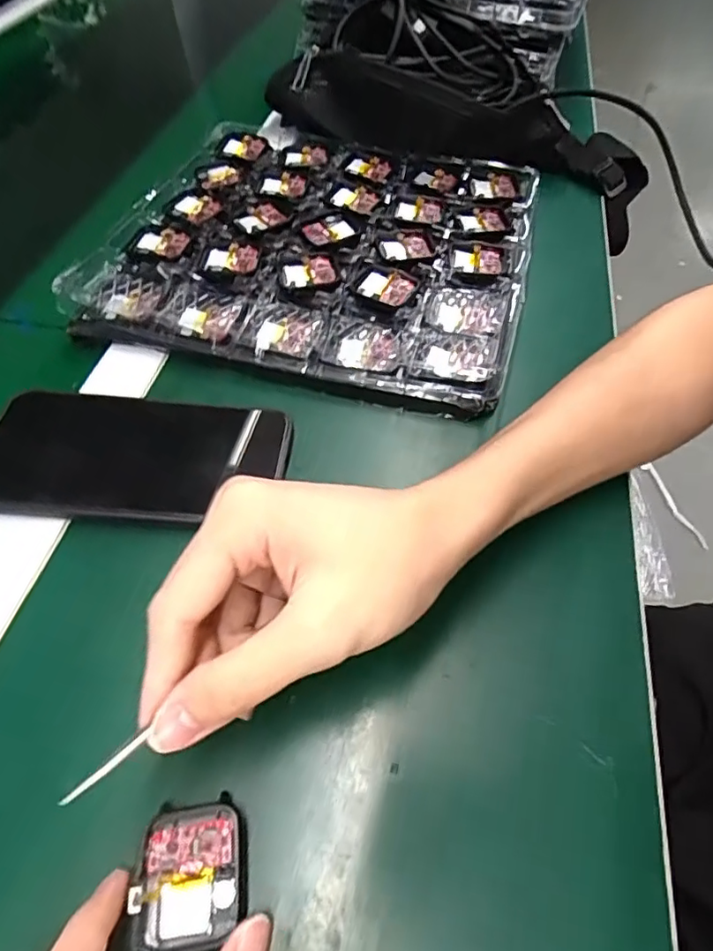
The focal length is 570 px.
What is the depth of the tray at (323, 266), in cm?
43.3
